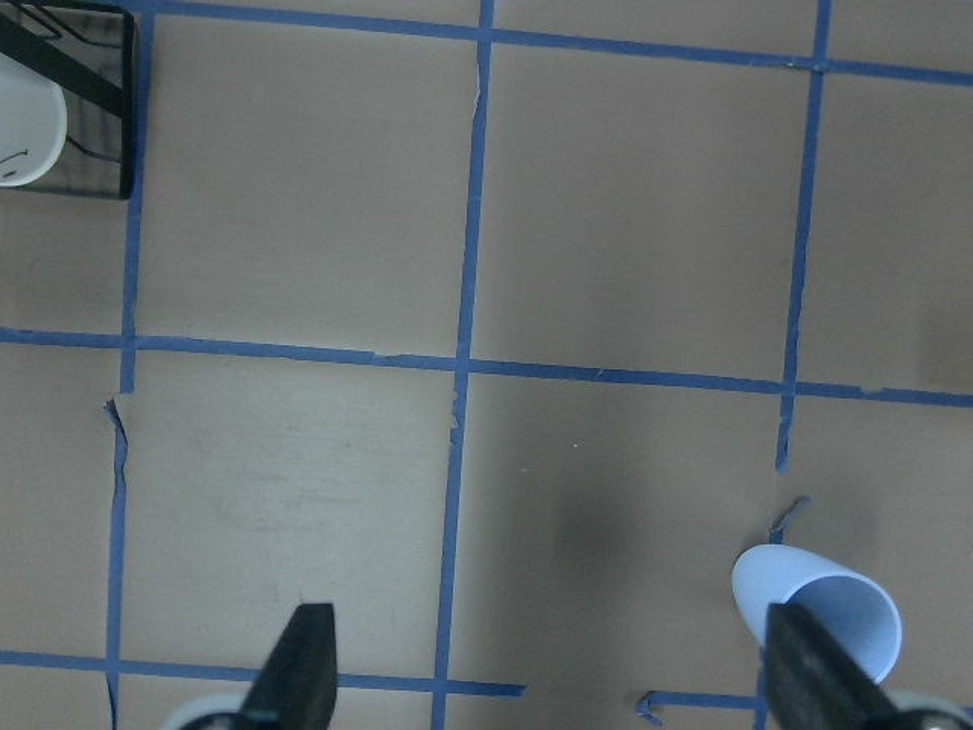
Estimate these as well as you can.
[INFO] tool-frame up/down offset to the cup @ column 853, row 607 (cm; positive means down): 14
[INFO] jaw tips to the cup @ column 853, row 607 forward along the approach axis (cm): 30
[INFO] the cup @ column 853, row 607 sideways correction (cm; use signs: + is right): 23
